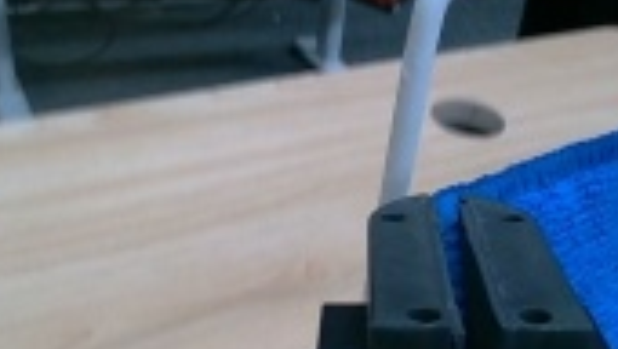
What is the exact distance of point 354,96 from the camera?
0.525 metres

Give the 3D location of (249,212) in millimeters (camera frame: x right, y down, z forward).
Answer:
(-30, 20, 409)

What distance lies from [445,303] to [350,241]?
31.7 cm

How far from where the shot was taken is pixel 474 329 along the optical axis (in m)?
0.086

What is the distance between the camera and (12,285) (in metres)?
0.348

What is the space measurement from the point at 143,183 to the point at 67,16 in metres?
1.761

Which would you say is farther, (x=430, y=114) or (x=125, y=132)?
(x=430, y=114)

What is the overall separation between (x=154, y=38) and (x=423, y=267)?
6.551 feet

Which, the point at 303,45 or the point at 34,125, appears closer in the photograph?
the point at 34,125

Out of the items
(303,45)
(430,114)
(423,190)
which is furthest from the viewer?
(303,45)

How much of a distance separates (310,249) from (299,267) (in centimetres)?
1.6

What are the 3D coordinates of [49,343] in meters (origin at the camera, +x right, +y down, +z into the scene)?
(-0.104, 0.068, 0.323)

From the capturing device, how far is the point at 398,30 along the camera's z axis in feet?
7.425

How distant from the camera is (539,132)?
20.13 inches

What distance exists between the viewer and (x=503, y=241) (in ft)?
0.306

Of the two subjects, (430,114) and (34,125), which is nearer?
(34,125)

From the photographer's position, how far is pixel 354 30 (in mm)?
2228

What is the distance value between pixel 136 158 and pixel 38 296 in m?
0.115

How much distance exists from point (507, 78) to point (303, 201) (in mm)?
227

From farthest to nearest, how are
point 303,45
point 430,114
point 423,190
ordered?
1. point 303,45
2. point 430,114
3. point 423,190

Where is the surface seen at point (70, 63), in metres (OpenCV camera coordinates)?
(-0.539, -0.251, 1.862)

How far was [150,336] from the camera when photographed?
0.331 metres

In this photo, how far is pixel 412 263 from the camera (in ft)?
0.291
